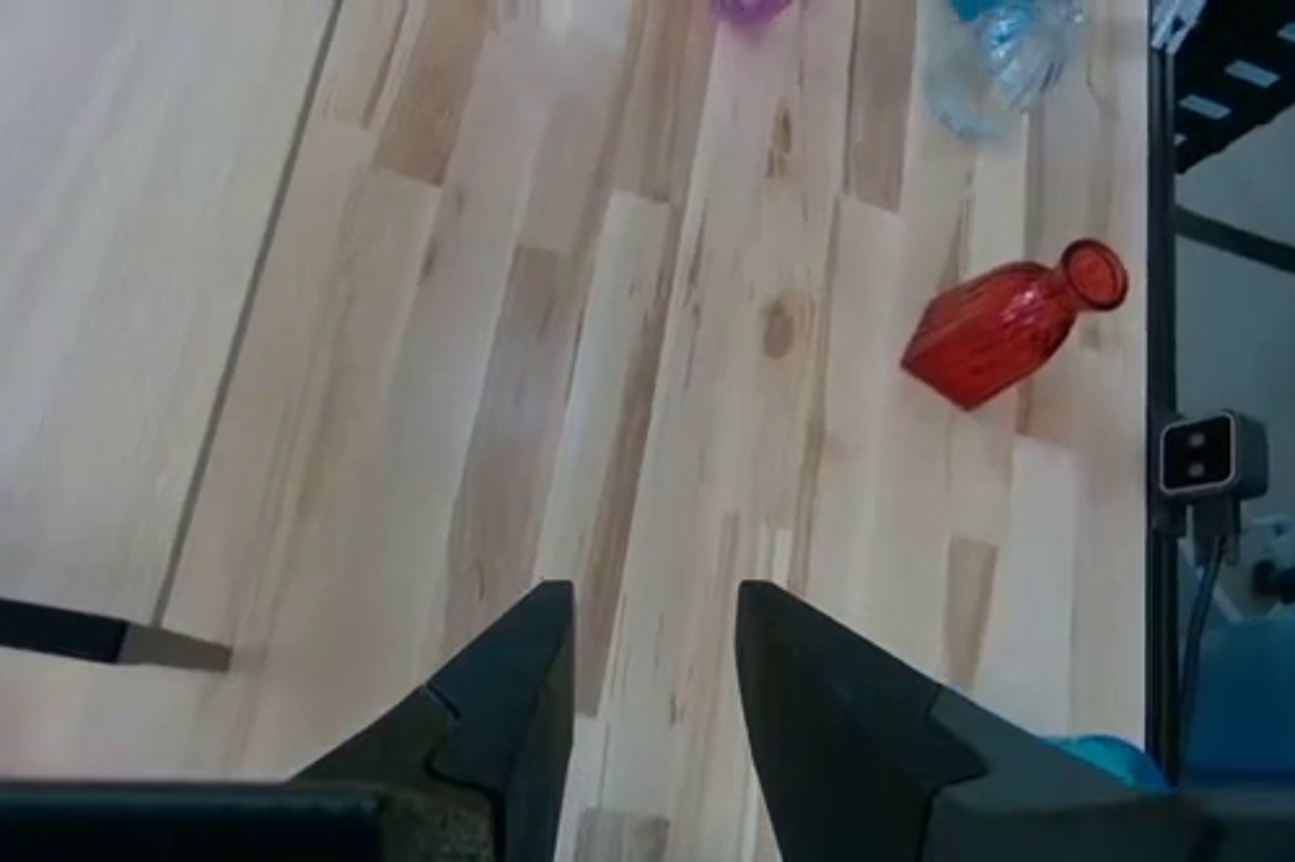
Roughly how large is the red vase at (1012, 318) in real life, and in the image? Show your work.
Real span ≈ 11.5 cm
Edges: (918, 375), (1116, 256)
Span in the image = √((1116 - 918)² + (375 - 256)²) = 231 px
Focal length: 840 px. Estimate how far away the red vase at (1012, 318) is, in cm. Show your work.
Distance from the camera = focal length · real span / span in the image = 840 · 11.5 / 231 = 41.8 cm
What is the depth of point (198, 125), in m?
0.266
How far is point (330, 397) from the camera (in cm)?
40.5
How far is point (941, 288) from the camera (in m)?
0.505
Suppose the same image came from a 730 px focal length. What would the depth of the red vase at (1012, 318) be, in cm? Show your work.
Distance from the camera = focal length · real span / span in the image = 730 · 11.5 / 231 = 36.3 cm
